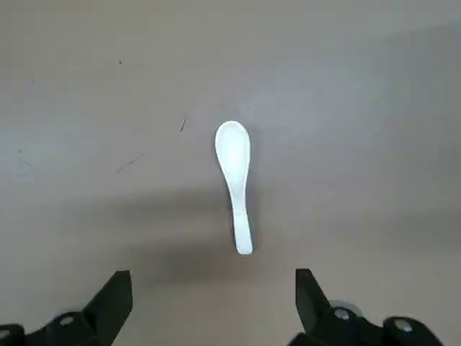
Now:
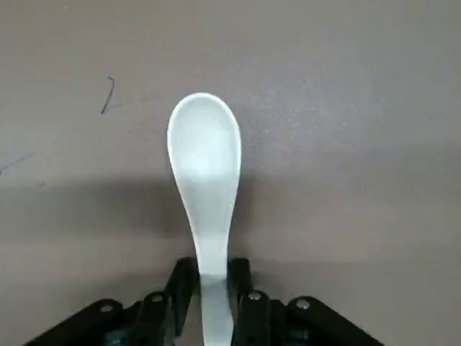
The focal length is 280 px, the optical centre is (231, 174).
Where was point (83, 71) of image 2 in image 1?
[171, 112]
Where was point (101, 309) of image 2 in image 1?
on the gripper
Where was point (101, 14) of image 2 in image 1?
[179, 84]
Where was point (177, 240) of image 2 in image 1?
[220, 193]
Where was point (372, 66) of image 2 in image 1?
[313, 103]
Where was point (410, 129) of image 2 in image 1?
[334, 133]
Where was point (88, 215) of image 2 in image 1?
[176, 182]
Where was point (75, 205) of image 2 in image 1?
[170, 178]
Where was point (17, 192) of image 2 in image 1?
[141, 173]
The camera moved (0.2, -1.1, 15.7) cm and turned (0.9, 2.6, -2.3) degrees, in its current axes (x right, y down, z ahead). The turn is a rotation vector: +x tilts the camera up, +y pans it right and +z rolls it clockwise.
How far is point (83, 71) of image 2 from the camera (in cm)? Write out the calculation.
Match in image 1: (171, 112)
Lens distortion: small
With the camera's turn undone = (171, 112) rotated by (-0.9, -2.6, 2.3) degrees = (160, 113)
Shift in x = 160 - 83 = 77 px
Pixels from centre = 160 - 231 = -71 px
Depth = (focal length * move right - pixels from centre * move ahead) / shift = (280 * 0.2 - (-71) * 15.7) / 77 = (56 - (-1114.7)) / 77 = 1170.7 / 77 = 15.2 cm
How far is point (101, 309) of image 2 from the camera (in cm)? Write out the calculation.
Match in image 1: it moves with the camera, so can't triangulate
Estimated depth: about 10.1 cm
